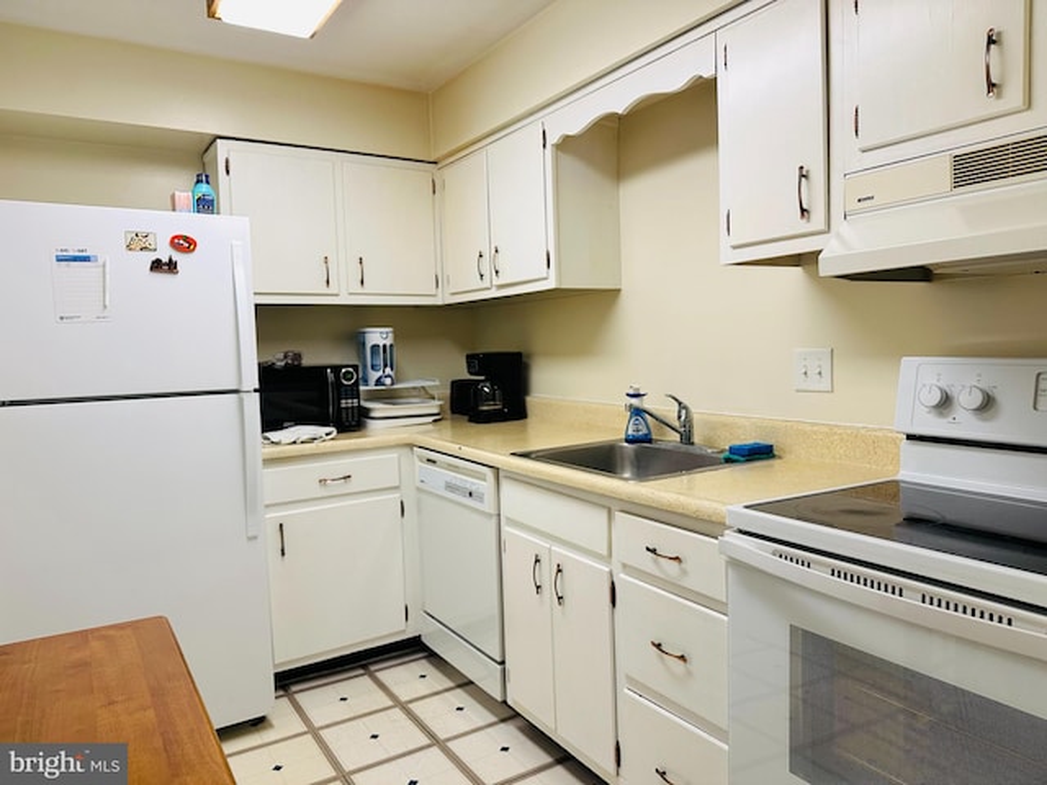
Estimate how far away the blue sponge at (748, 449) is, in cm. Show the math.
Edges: (727, 450), (774, 449)
True span ≈ 12.9 cm
Apparent span = √((774 - 727)² + (450 - 449)²) = 47 px
Focal length ≈ 720 px
Depth = focal length · true span / apparent span = 720 · 12.9 / 47 = 197.6 cm
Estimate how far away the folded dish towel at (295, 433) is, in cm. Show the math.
Edges: (262, 437), (337, 430)
True span ≈ 28.0 cm
Apparent span = √((337 - 262)² + (437 - 430)²) = 75 px
Depth = focal length · true span / apparent span = 720 · 28.0 / 75 = 268.8 cm
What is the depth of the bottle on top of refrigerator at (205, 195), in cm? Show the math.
Edges: (201, 172), (206, 214)
True span ≈ 15.2 cm
Apparent span = √((206 - 201)² + (214 - 172)²) = 42 px
Depth = focal length · true span / apparent span = 720 · 15.2 / 42 = 260.6 cm
